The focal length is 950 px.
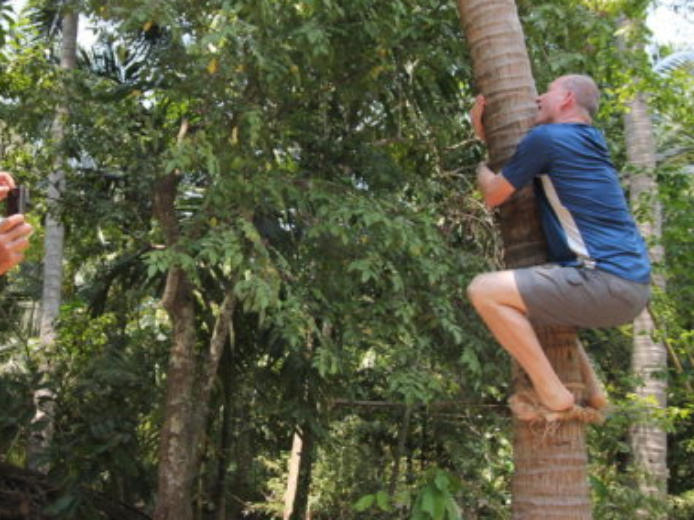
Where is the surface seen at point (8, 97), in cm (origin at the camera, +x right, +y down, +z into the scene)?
(-343, -164, 925)

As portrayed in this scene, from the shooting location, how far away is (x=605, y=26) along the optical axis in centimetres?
671

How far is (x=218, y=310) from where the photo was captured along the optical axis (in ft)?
27.6

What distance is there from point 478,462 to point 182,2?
188 inches

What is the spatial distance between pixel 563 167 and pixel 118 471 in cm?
662

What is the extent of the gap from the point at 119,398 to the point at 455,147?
4.57m

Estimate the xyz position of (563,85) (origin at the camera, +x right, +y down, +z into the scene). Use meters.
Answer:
(0.94, -0.77, 4.25)

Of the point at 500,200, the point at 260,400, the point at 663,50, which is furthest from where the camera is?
the point at 260,400

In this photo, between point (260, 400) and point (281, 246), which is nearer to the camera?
point (281, 246)

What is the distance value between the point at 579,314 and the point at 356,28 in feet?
11.5

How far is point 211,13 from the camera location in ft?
20.6

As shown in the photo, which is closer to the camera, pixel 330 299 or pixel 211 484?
pixel 330 299

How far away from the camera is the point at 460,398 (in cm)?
735

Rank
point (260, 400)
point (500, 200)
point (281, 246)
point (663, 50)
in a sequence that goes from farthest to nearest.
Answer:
1. point (260, 400)
2. point (281, 246)
3. point (663, 50)
4. point (500, 200)

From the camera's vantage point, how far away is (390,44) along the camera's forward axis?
6.81 metres

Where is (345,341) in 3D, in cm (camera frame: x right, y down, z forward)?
(-2, 55, 648)

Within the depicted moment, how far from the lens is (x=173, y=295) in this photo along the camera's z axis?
25.2 feet

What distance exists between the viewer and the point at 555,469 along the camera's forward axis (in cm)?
414

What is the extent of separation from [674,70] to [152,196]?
3.99m

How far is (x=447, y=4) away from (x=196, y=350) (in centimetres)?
360

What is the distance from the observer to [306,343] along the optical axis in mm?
6862

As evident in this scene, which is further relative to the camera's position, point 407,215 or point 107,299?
point 107,299

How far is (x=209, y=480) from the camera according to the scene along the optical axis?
9795 mm
